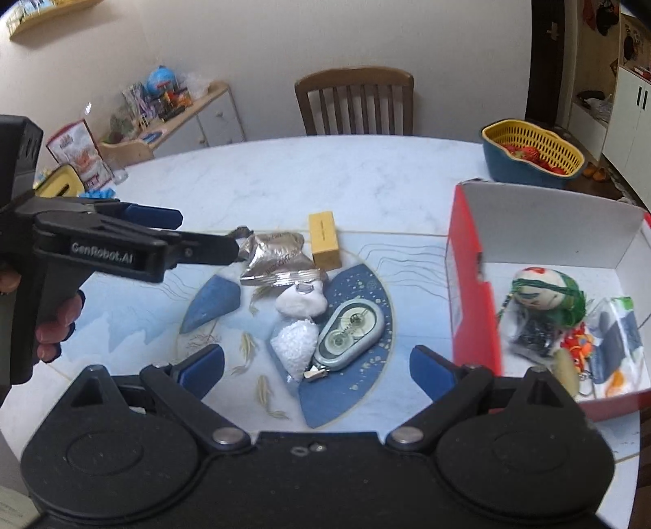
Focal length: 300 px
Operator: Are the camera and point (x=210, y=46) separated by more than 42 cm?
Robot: yep
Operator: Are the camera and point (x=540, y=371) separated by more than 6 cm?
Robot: yep
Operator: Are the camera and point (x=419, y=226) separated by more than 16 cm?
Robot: yep
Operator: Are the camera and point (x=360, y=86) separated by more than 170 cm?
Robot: nope
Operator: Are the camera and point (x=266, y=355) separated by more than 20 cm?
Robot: yep
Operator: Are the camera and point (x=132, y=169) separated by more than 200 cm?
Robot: nope
